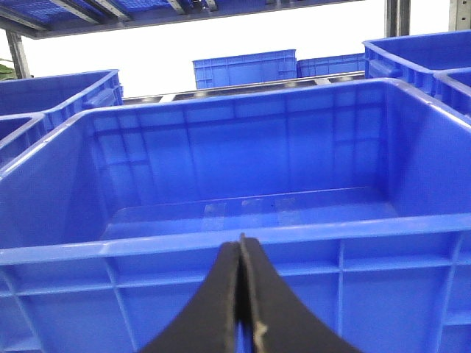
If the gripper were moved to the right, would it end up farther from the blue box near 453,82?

No

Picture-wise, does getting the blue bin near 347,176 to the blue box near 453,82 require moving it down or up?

Up

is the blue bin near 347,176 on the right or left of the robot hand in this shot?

Right

